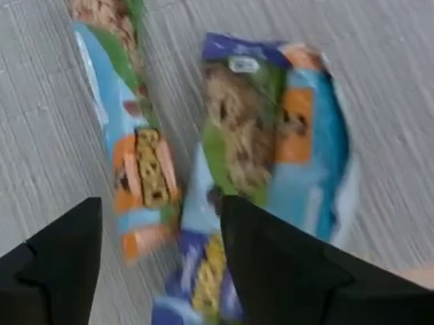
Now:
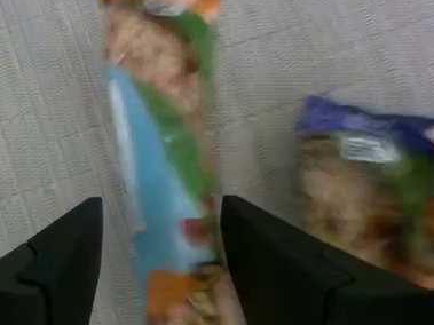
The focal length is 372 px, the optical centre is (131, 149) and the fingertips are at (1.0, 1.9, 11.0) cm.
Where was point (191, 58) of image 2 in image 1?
[125, 7]
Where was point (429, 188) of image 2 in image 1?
[284, 85]
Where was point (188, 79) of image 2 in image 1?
[122, 20]
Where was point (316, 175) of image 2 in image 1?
[214, 83]
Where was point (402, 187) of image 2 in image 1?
[268, 86]
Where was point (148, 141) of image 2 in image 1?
[102, 62]
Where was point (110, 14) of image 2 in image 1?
out of view
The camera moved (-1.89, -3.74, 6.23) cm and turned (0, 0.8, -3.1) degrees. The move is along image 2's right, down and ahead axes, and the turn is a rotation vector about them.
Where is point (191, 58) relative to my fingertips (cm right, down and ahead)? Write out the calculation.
In image 1: (125, 7)
Lens distortion: small
With the camera's turn undone = (125, 7) rotated by (0, -0.8, 3.1) degrees = (127, 7)
Parallax in x = 127 - 191 = -64 px
Pixels from centre = 127 - 131 = -4 px
Depth = (focal length * move right - pixels from centre * move ahead) / parallax = (372 * (-1.89) - (-4) * 6.23) / (-64) = (-703.08 - (-24.92)) / (-64) = -678.16 / (-64) = 10.6 cm
Right of the camera = (x - centre x) * depth / focal length = (191 - 131) * 10.6 / 372 = 1.7 cm
Down from the camera = (y - centre y) * depth / focal length = (58 - 149) * 10.6 / 372 = -2.6 cm
From the fingertips = (right, down, depth) - fingertips = (1.7, -2.6, 10.6) - (1.0, 1.9, 11.0) = (0.7, -4.5, -0.4) cm
Between the fingers? no
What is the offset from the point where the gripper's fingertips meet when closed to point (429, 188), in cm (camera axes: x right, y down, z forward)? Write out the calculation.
In image 1: (284, 85)
Lens distortion: small
With the camera's turn undone = (284, 85) rotated by (0, -0.8, 3.1) degrees = (281, 94)
Parallax in x = 281 - 429 = -148 px
Pixels from centre = 281 - 131 = 150 px
Depth = (focal length * move right - pixels from centre * move ahead) / parallax = (372 * (-1.89) - 150 * 6.23) / (-148) = (-703.08 - 934.5) / (-148) = -1637.58 / (-148) = 11.1 cm
Right of the camera = (x - centre x) * depth / focal length = (429 - 131) * 11.1 / 372 = 8.9 cm
Down from the camera = (y - centre y) * depth / focal length = (188 - 149) * 11.1 / 372 = 1.2 cm
From the fingertips = (right, down, depth) - fingertips = (8.9, 1.2, 11.1) - (1.0, 1.9, 11.0) = (7.9, -0.7, 0.1) cm
Between the fingers? no
